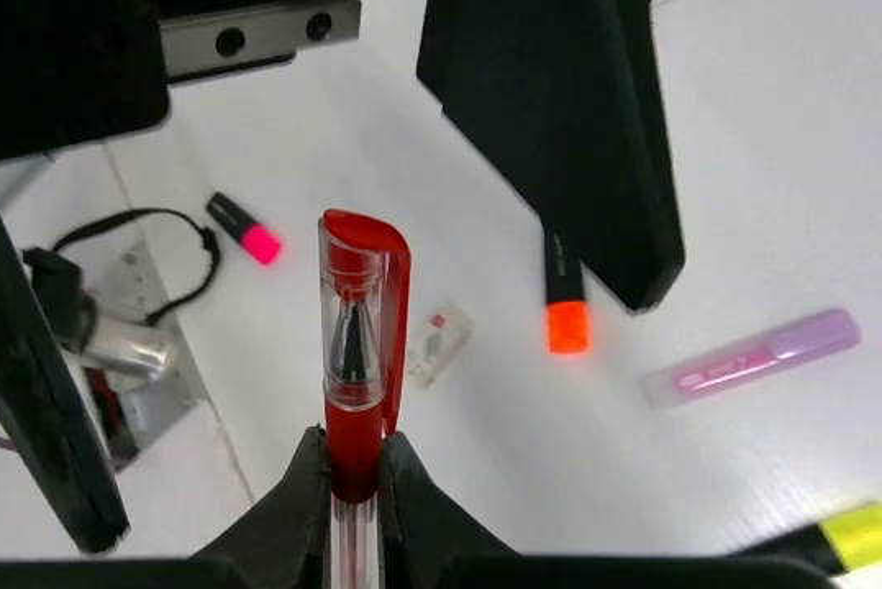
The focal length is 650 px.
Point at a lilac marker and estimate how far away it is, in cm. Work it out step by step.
Location: (751, 360)
Opposite edges: (744, 338), (758, 378)
Apparent span = √((758 - 744)² + (378 - 338)²) = 42 px
Physical span ≈ 2.6 cm
Depth = focal length × physical span / apparent span = 650 × 2.6 / 42 = 40.2 cm
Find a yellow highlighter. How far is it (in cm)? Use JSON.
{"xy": [841, 535], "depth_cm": 34.0}
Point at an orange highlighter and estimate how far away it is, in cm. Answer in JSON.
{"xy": [566, 317], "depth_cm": 43.3}
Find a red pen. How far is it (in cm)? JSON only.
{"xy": [361, 360], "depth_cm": 10.2}
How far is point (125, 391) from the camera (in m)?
0.61
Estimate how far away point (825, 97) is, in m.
0.40
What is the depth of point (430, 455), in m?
0.47
